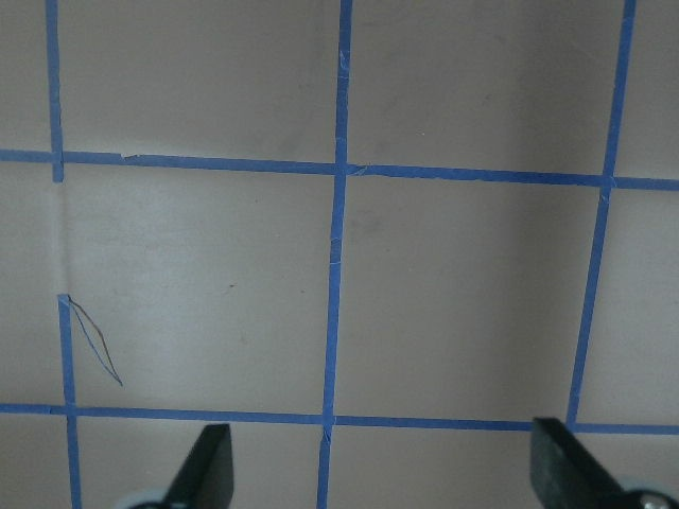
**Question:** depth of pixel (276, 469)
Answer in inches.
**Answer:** About 19.3in.

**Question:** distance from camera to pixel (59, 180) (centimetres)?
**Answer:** 43.2cm from the camera.

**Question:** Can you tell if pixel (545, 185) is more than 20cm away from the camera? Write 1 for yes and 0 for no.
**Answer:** 1

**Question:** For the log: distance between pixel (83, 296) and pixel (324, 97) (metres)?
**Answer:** 0.283m

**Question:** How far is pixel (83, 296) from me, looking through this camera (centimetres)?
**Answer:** 45.3cm from the camera.

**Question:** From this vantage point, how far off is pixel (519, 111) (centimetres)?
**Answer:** Estimated at 42.8cm.

